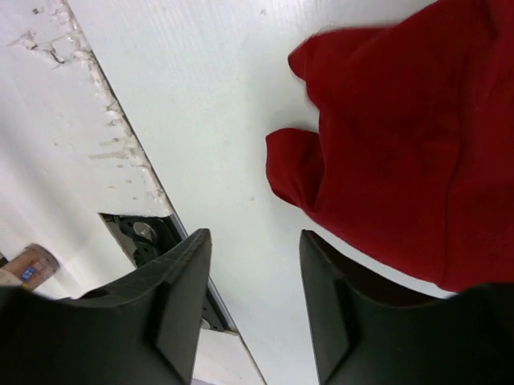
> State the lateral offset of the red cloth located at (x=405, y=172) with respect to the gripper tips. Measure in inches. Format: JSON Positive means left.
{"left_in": -3.5}
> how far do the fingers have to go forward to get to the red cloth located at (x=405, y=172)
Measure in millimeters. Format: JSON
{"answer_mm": 50}
